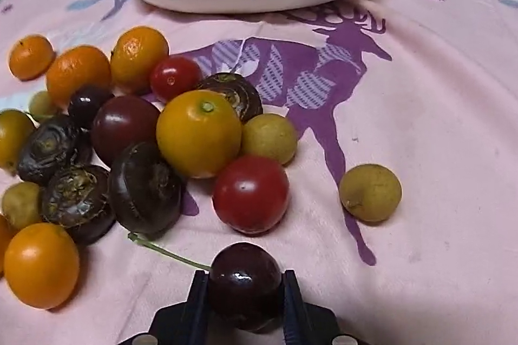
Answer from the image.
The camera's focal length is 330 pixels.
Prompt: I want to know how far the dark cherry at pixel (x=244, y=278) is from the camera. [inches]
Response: About 4.3 inches from the camera.

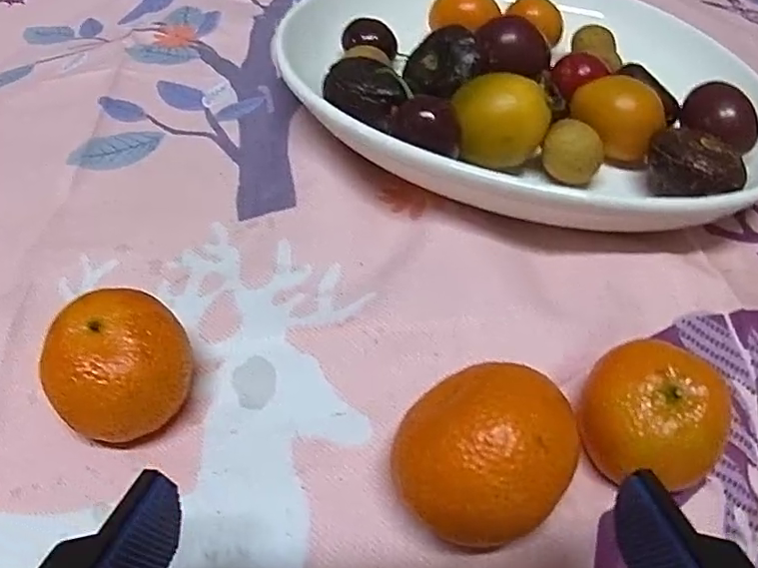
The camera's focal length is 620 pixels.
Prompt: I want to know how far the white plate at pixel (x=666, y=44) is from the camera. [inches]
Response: About 12.7 inches from the camera.

